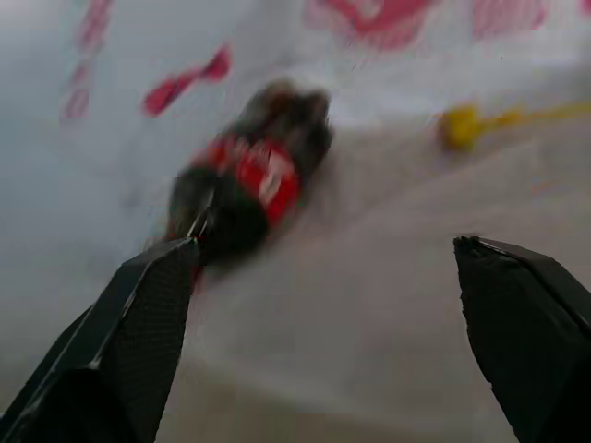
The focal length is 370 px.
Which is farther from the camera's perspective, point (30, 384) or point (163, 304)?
point (163, 304)

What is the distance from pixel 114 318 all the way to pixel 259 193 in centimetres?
9.8

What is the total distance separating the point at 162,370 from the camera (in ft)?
0.244

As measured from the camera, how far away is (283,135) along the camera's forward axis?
0.172 metres

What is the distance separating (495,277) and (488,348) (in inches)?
0.67

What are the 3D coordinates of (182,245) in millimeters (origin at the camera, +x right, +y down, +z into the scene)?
(-28, 6, 96)

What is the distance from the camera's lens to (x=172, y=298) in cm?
8.4

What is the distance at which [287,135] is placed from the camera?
0.172 metres

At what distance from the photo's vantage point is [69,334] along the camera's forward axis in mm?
61

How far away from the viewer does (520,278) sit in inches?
2.84

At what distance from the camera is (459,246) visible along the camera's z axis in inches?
3.87

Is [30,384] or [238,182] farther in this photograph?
[238,182]

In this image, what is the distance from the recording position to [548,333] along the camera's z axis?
0.211ft

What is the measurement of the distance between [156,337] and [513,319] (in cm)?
7.2

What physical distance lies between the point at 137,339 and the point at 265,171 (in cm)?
10.4

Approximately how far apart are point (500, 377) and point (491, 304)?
15mm

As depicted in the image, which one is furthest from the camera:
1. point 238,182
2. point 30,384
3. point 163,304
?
point 238,182

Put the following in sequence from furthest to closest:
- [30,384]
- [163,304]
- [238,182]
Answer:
[238,182]
[163,304]
[30,384]

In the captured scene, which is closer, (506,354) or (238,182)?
(506,354)

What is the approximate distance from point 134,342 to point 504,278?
0.075 meters

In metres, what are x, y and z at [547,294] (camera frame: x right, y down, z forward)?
(0.047, 0.014, 0.067)

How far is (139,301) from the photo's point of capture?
2.68 inches

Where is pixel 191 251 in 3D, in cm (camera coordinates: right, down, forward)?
(-2.7, 0.9, 10.1)
